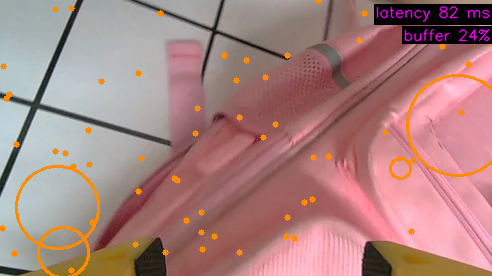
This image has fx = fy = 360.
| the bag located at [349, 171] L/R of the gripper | Right |
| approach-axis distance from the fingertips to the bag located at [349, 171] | 3.0 inches |
